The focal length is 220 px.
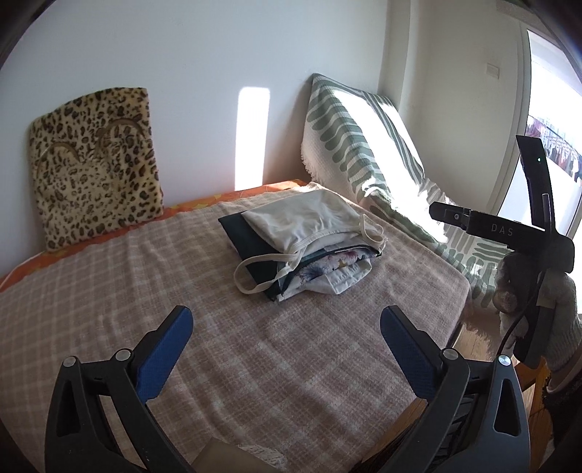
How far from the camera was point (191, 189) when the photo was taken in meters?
0.66

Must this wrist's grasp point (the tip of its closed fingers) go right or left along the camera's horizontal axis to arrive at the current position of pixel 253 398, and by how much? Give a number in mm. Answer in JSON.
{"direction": "left", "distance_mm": 38}

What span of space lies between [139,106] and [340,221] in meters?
0.54

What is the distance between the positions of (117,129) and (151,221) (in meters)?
0.25

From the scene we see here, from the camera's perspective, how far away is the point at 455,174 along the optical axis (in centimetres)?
102.9

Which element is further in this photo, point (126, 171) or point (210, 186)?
point (210, 186)

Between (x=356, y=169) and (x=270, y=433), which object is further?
(x=356, y=169)

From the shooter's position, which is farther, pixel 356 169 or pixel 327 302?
pixel 356 169

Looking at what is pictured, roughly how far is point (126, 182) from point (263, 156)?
1.594 feet

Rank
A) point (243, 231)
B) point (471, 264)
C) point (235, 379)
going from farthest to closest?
1. point (471, 264)
2. point (243, 231)
3. point (235, 379)

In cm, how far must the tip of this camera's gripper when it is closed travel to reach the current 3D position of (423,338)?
8.0

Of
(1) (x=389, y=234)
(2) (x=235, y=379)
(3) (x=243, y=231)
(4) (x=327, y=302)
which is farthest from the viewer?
(1) (x=389, y=234)

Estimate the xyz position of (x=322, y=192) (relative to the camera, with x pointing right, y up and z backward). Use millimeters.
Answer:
(82, 113, -503)

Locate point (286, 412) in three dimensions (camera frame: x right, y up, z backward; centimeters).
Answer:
(-0.1, -19.3, -20.0)

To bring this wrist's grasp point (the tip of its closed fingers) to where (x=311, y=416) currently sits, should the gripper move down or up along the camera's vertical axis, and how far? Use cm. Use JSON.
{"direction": "down", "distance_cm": 16.5}

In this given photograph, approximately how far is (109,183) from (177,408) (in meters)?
0.51

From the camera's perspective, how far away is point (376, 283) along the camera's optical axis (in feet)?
1.26

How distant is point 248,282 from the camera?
1.182 ft

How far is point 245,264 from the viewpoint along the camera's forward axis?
357 millimetres

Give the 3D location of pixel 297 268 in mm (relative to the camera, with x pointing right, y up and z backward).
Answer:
(16, -41, -338)

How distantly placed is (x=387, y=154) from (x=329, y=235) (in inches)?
25.06

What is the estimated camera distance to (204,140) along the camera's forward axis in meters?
0.60

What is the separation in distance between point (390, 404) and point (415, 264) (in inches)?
12.96

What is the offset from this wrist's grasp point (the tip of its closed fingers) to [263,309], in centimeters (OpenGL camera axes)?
(-3.4, -6.5, -19.0)

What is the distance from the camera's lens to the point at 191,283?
0.34 metres

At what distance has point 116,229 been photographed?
1.419 ft

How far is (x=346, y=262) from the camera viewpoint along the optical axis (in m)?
0.37
